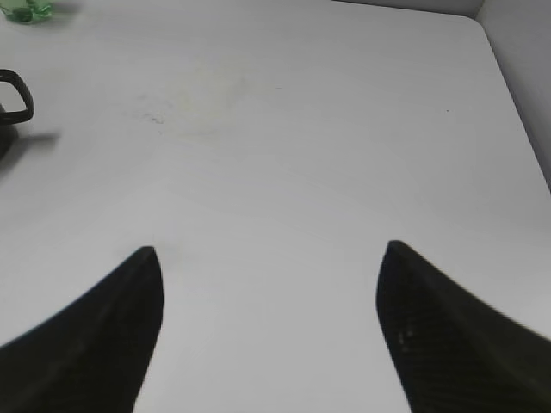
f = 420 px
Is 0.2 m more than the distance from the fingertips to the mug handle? No.
